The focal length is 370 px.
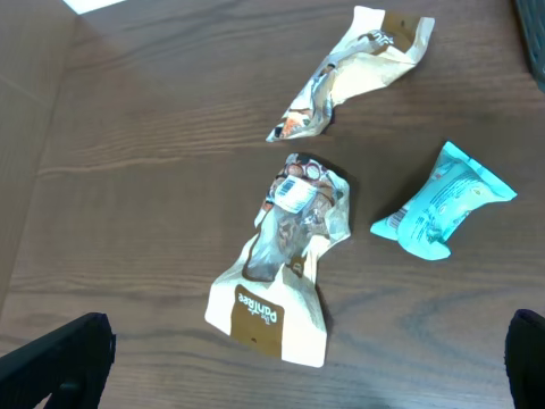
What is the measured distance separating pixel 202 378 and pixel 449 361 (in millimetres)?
265

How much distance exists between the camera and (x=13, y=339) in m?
0.544

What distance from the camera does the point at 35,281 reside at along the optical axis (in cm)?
56.2

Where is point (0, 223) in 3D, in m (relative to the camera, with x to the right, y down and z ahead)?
(-0.417, 0.029, 0.576)

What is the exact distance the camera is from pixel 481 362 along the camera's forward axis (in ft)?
1.082

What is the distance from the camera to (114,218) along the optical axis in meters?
0.543

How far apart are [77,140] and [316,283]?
47.3 centimetres

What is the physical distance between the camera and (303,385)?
14.97 inches

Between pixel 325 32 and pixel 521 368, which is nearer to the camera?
pixel 521 368

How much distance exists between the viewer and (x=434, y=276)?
366mm

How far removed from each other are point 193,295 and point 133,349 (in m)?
0.104

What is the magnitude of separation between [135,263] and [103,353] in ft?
1.428

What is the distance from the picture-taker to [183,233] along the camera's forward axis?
0.492 m

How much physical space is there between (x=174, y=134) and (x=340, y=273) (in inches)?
12.57

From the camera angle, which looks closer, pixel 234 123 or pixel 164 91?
pixel 234 123

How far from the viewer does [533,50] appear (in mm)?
362

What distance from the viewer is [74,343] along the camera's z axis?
8.2 centimetres

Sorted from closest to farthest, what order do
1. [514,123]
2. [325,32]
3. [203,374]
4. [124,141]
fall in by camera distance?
[514,123]
[203,374]
[325,32]
[124,141]

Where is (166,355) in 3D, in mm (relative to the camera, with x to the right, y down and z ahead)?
(-128, 181, 447)

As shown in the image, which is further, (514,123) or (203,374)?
(203,374)

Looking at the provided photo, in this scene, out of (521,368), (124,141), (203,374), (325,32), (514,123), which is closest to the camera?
(521,368)

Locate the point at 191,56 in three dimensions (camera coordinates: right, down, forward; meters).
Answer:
(-0.129, -0.235, 0.589)

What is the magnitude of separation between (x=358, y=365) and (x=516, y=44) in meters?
0.396
